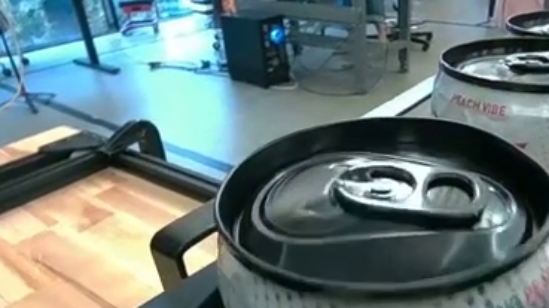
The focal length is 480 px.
[request] What about the silver can @ (x=543, y=90), within 4 cm of the jaw tips?
(a) No
(b) Yes
[reply] a
